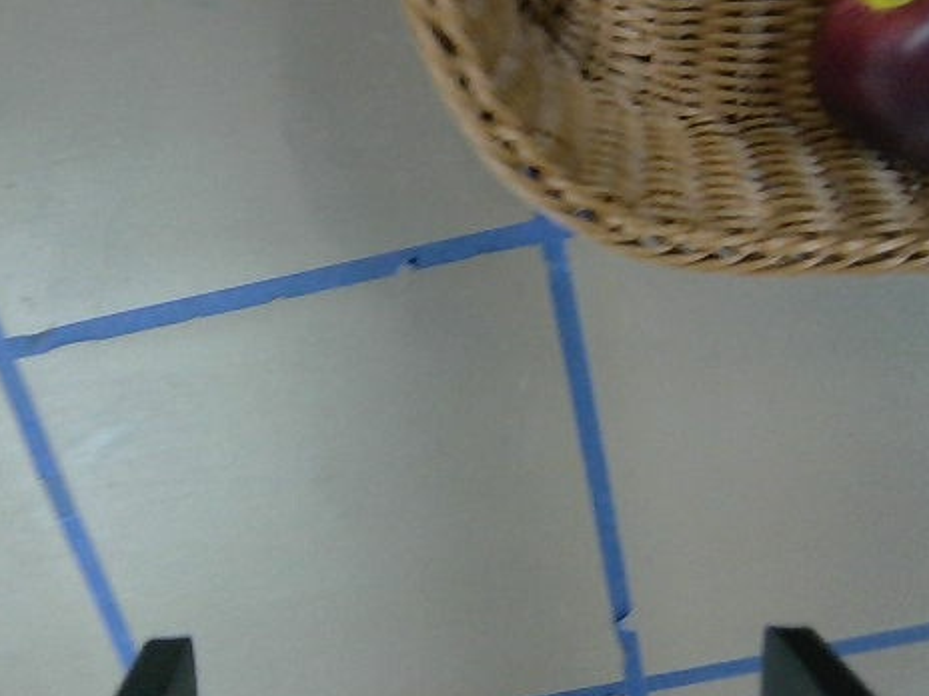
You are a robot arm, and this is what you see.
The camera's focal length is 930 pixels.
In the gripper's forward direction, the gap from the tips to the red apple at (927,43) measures 14.7 centimetres.
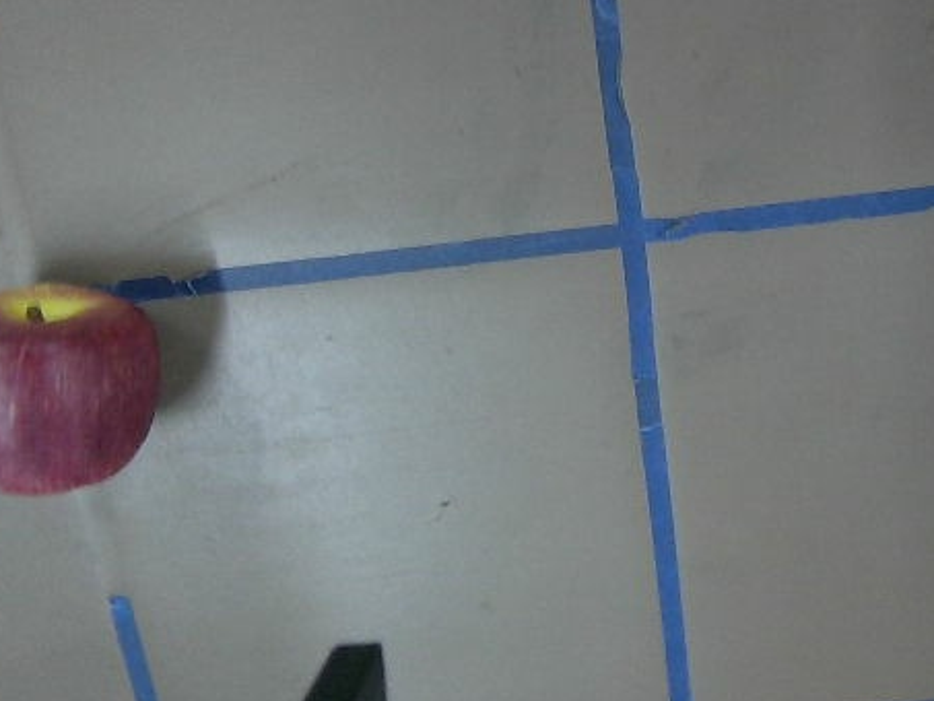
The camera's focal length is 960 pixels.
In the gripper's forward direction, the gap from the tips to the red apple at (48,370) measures 17.4 centimetres.
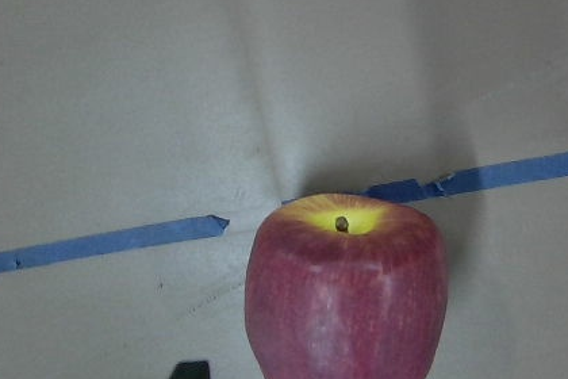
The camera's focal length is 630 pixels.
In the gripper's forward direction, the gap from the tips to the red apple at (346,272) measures 4.3 centimetres.
